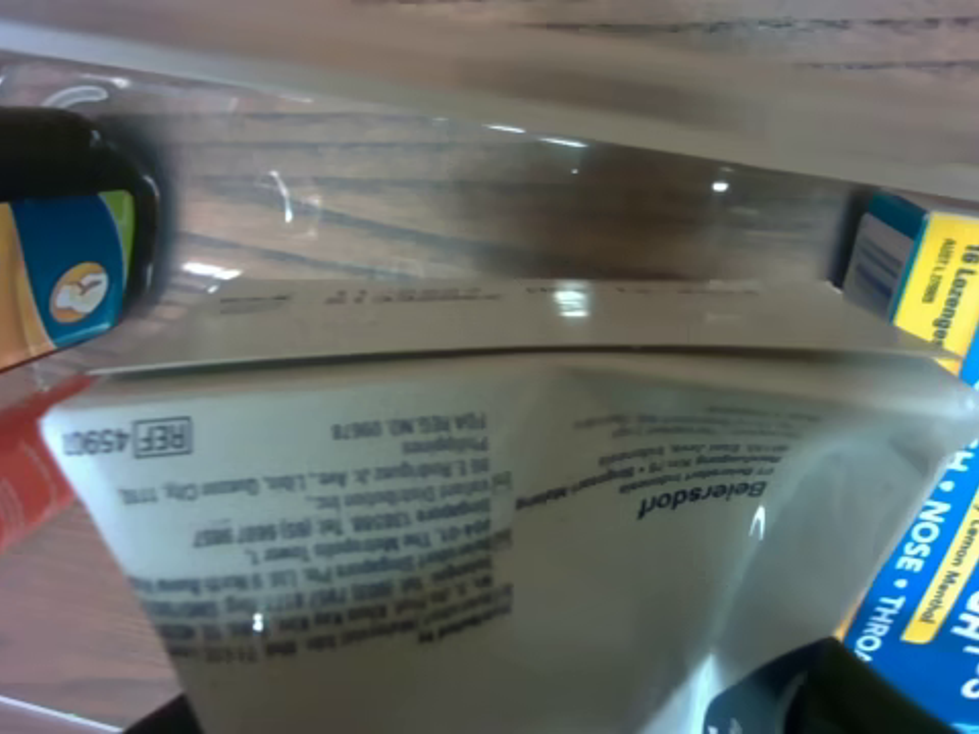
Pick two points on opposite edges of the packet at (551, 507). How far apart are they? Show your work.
Real size ≈ 7.3 cm
Edges: (88, 507), (914, 507)
Size in the image = 914 - 88 = 826 px
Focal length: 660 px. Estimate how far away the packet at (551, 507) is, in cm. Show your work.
Distance from the camera = focal length · real size / size in the image = 660 · 7.3 / 826 = 5.8 cm
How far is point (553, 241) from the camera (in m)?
0.146
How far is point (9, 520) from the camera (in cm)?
13.9
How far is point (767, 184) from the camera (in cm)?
13.5
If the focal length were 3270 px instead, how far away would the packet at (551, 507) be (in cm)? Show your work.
Distance from the camera = focal length · real size / size in the image = 3270 · 7.3 / 826 = 28.9 cm
